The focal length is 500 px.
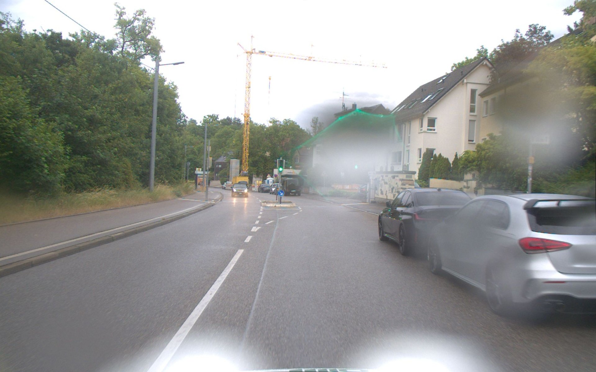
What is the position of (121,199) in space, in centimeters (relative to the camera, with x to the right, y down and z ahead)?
(-876, 75, 2425)

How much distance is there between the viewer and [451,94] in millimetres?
47301

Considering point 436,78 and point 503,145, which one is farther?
point 436,78

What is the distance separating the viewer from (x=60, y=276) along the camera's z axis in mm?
7898

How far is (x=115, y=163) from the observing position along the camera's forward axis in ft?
93.7

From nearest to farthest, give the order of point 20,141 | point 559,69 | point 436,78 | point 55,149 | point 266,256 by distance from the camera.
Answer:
1. point 266,256
2. point 559,69
3. point 20,141
4. point 55,149
5. point 436,78

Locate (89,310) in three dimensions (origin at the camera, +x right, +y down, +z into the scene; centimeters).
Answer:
(-257, 146, 603)

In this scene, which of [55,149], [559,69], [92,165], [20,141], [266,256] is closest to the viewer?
[266,256]

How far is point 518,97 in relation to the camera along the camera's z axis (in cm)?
3159

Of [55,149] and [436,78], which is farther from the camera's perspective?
[436,78]

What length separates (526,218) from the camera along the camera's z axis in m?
5.97

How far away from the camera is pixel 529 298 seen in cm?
560

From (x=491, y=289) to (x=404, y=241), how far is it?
4841 mm

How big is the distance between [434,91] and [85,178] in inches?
1496

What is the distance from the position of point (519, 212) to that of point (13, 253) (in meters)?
8.82

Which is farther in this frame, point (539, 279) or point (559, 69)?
point (559, 69)

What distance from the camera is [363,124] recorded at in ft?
233

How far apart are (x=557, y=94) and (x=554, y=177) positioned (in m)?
2.36

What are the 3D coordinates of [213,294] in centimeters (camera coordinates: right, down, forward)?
(-123, 147, 691)

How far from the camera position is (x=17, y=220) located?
1421 centimetres

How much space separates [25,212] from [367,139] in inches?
2359

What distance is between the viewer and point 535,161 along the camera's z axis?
15545 millimetres

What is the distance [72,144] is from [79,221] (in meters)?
9.27
